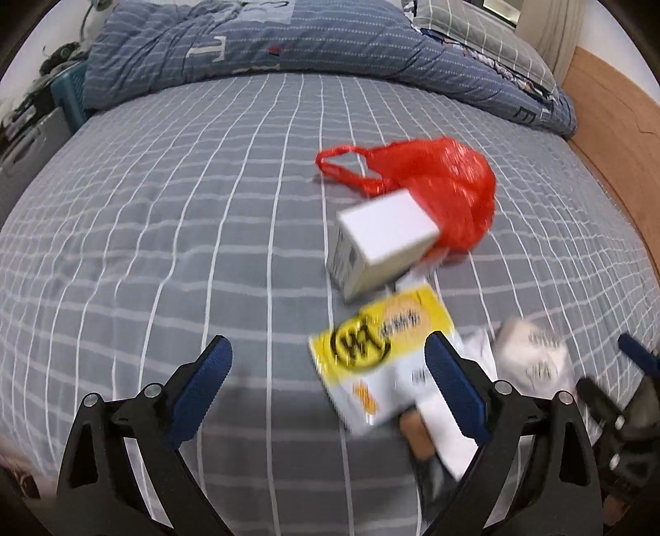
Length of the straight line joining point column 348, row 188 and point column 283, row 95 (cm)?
It's about 37.0cm.
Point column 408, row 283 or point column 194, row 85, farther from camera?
It would be point column 194, row 85.
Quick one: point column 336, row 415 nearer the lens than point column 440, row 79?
Yes
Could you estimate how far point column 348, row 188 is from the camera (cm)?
About 27.5cm from the camera.
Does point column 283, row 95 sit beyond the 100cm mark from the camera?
No
